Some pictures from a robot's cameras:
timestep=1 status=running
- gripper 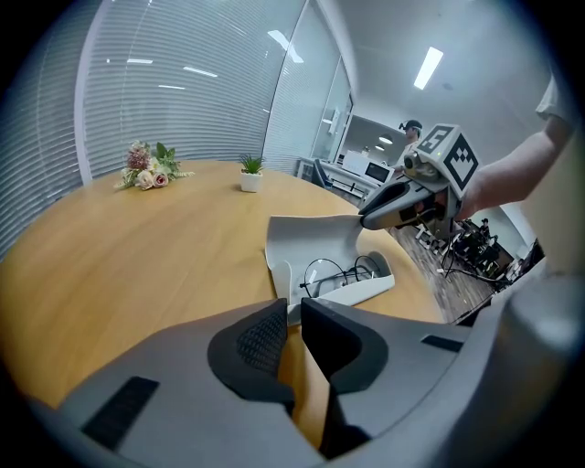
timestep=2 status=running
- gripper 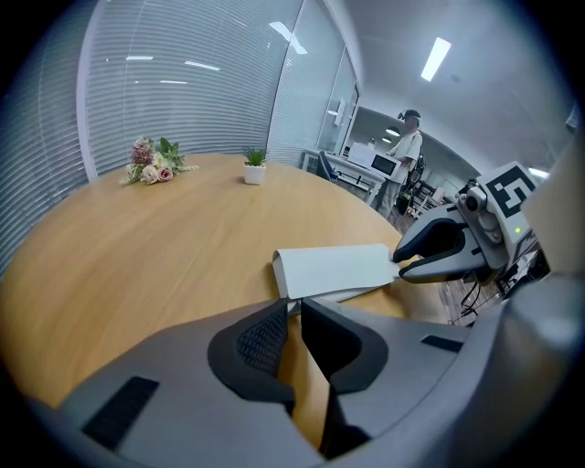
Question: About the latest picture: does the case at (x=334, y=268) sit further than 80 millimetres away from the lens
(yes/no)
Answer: yes

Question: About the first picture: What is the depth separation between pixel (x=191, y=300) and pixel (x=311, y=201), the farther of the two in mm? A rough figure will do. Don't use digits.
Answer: two hundred sixty-nine millimetres

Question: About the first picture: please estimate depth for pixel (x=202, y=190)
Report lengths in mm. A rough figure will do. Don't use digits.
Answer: two hundred ninety-two millimetres

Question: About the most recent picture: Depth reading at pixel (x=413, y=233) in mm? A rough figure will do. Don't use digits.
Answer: one hundred fifty-four millimetres

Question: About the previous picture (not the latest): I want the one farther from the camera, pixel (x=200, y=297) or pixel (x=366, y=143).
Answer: pixel (x=366, y=143)

